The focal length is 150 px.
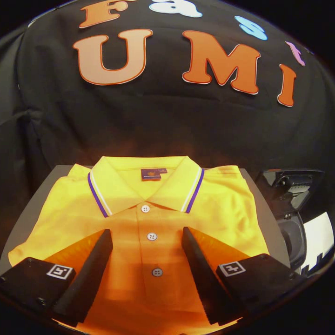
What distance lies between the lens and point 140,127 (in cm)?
63.4

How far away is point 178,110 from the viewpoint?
1.951 ft

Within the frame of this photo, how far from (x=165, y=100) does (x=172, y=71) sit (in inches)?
5.91

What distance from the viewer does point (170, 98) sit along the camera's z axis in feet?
1.825

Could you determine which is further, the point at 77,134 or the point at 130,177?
the point at 77,134

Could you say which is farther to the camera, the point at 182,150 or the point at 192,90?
the point at 182,150

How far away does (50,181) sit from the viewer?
21.7 centimetres

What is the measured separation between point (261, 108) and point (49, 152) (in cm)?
112.7

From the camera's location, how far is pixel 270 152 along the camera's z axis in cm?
79.9

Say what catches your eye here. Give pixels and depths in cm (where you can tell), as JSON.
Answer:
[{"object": "grey worktop", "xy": [28, 223], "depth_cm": 13.0}, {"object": "washing machine", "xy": [294, 232]}, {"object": "yellow polo shirt", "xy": [142, 218]}]

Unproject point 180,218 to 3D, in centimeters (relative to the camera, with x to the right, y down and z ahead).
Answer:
(1.7, 6.8, 16.5)

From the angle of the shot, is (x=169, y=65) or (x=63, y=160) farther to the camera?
(x=63, y=160)

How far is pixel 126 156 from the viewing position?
0.732 meters

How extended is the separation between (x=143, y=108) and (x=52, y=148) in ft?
1.691

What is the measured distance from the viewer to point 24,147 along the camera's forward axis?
1.461 feet

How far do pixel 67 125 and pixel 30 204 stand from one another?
1.879 ft

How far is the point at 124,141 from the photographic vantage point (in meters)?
0.674

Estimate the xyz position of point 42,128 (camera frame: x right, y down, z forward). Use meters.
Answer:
(-0.586, -0.225, 0.501)
